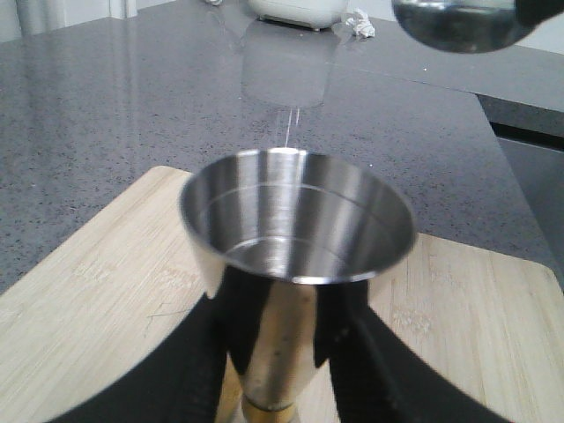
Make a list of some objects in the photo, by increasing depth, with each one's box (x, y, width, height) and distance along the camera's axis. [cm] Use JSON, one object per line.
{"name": "wooden cutting board", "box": [0, 167, 564, 256], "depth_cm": 23.0}
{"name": "crumpled white tissue", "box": [345, 8, 30, 30], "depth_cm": 95.6}

